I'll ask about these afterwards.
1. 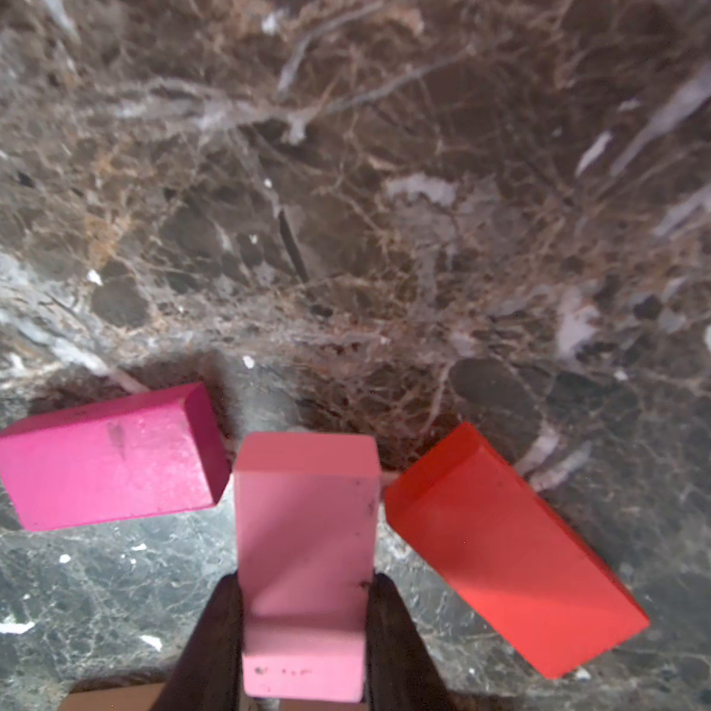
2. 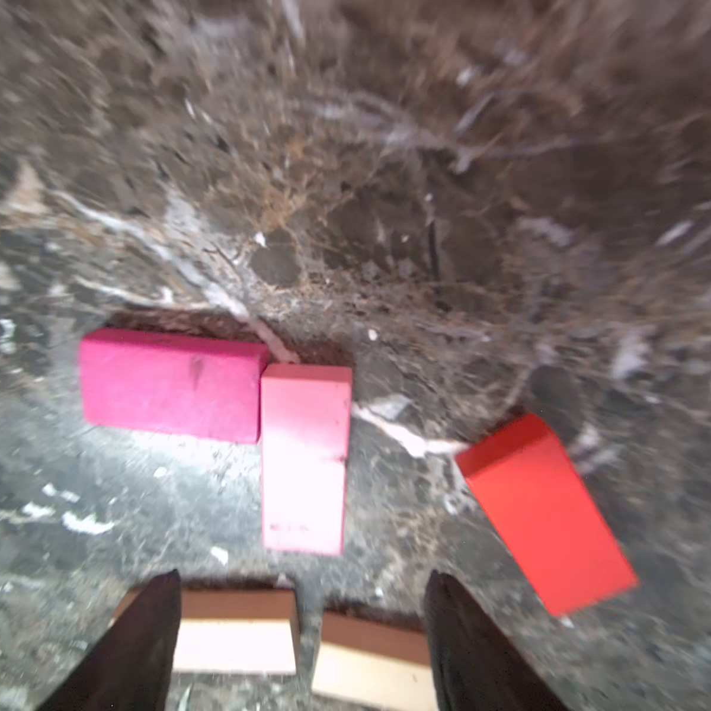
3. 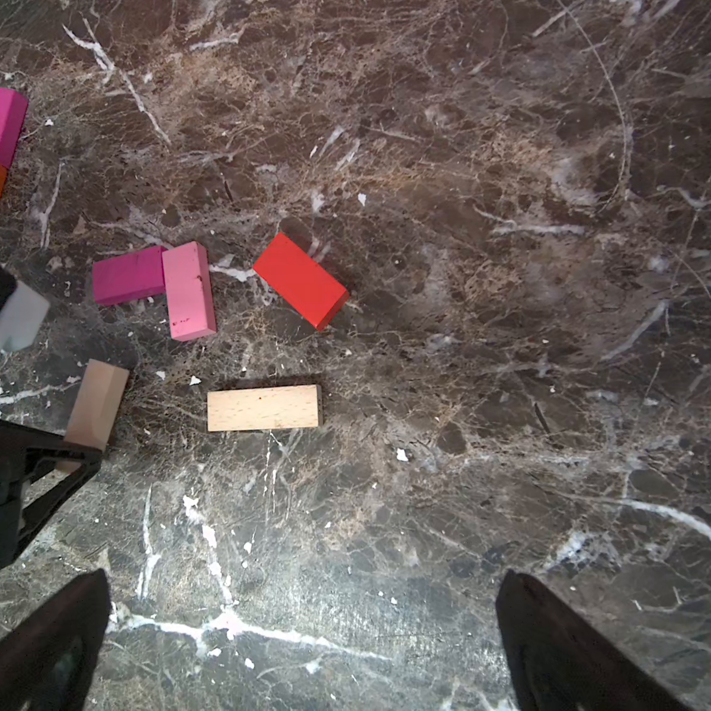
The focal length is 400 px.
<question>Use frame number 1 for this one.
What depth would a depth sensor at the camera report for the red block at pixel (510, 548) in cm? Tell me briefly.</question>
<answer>I'd say 9.6 centimetres.</answer>
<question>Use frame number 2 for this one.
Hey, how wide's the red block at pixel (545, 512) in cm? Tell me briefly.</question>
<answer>That'd be about 2.9 centimetres.</answer>
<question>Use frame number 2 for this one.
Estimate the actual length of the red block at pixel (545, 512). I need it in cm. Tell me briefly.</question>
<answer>I make the red block at pixel (545, 512) about 6.4 centimetres.</answer>
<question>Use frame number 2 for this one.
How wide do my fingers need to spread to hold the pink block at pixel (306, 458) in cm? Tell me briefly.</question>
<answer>Roughly 2.8 centimetres.</answer>
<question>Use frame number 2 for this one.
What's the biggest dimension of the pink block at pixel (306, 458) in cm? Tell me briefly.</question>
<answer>I'd guess 6.3 centimetres.</answer>
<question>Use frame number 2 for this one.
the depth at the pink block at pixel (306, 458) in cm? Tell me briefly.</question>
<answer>That's 13.1 centimetres.</answer>
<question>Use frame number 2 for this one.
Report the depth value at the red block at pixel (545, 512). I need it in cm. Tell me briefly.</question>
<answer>It's about 12.8 centimetres away.</answer>
